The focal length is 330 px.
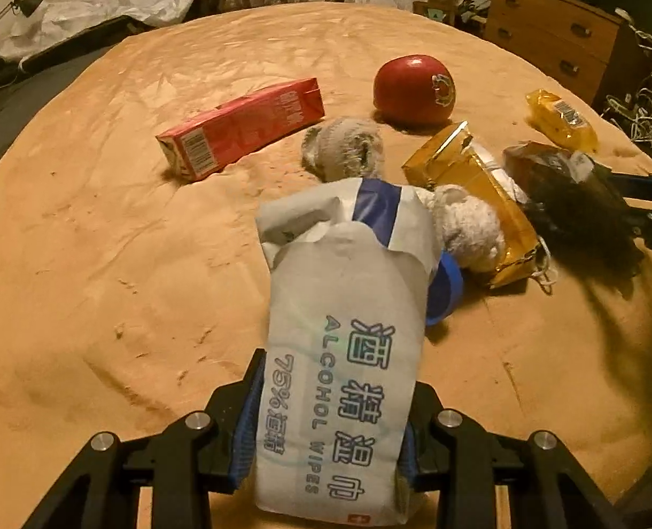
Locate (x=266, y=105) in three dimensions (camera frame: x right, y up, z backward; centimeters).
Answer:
(-4.5, 12.3, -23.0)

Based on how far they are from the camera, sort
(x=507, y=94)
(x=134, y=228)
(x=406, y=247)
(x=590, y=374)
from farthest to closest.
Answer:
(x=507, y=94) → (x=134, y=228) → (x=590, y=374) → (x=406, y=247)

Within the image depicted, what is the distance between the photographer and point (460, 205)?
0.520 ft

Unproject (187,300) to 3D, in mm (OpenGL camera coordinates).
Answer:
(-72, -18, -159)

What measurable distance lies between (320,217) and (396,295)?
3.7 cm

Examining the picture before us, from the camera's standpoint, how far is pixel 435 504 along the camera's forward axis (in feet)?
0.334

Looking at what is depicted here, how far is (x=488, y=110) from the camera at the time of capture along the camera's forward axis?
0.333m

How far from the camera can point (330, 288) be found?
90 mm

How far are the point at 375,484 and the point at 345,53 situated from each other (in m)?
0.565

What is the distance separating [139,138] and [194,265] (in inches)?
8.08

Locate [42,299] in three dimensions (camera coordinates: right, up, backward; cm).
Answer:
(-18.8, -2.0, -15.6)

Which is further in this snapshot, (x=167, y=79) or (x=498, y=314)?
(x=167, y=79)

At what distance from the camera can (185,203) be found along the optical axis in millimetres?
206

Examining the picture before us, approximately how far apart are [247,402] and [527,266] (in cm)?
16.7

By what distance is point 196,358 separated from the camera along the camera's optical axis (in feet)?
0.457

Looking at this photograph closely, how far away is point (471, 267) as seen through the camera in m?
0.165

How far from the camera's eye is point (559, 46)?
34.29 inches

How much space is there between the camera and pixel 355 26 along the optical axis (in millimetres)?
634

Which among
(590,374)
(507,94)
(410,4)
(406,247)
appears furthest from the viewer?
(410,4)

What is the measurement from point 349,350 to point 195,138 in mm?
192

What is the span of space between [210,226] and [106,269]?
0.242ft

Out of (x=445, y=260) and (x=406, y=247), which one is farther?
(x=445, y=260)

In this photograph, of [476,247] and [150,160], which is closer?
[476,247]
